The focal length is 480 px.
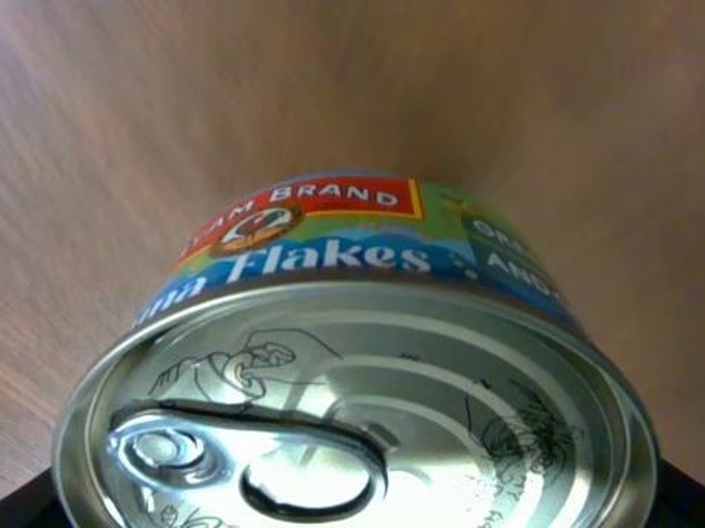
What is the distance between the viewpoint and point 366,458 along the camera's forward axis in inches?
2.49

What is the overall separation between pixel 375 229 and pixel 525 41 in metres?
0.07

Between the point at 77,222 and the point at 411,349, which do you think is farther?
the point at 77,222

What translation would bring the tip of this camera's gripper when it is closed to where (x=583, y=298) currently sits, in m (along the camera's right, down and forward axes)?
(0.065, -0.024, 0.040)

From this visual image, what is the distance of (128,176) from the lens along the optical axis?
111 millimetres

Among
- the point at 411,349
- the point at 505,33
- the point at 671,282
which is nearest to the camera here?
the point at 411,349

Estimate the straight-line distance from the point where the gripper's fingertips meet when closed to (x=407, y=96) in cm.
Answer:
7.4

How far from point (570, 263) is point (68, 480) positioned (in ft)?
0.40

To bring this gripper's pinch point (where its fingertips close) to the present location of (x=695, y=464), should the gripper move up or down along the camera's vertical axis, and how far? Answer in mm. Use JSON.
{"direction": "down", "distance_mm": 40}

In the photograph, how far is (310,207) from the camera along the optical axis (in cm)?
6.7

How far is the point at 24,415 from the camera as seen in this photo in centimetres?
13.7

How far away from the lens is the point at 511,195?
12.0cm

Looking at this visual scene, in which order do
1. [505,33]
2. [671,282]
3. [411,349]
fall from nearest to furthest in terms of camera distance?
[411,349] → [505,33] → [671,282]

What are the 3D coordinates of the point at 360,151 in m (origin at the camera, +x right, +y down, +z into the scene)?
(0.002, -0.026, 0.112)

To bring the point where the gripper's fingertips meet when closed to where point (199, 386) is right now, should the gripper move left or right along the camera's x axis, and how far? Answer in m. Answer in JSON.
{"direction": "left", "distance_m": 0.021}

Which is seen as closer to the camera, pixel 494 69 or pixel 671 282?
pixel 494 69

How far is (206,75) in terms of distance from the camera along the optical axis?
103 millimetres

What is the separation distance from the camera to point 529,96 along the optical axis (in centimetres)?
11.0

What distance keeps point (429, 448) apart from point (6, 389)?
0.13m

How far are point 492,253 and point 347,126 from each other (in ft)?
0.20

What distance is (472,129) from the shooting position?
11.2 cm

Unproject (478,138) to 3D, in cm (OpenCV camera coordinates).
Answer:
(3.0, -3.0, 11.3)

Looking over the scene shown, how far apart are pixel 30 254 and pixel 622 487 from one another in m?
0.13

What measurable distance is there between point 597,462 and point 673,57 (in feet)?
0.32

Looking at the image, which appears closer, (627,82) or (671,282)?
(627,82)

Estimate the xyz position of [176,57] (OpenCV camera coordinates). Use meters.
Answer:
(-0.037, -0.043, 0.101)

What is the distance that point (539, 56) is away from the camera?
0.11 meters
